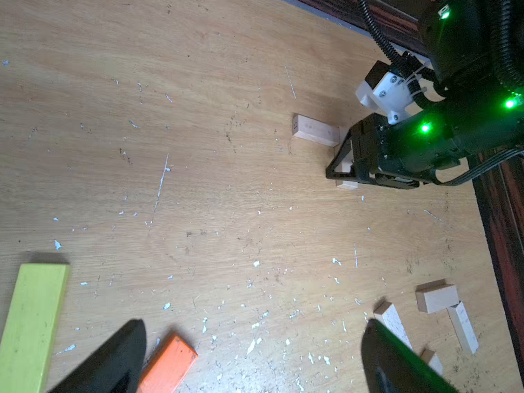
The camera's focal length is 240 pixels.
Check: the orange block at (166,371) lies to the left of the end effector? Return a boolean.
true
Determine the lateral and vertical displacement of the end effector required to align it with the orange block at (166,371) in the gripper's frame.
Left 7.2 cm; down 13.3 cm.
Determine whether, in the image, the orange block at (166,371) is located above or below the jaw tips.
Below.
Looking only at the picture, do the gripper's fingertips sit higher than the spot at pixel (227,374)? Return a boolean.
True.
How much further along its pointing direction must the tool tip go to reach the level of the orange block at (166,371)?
5.8 cm.
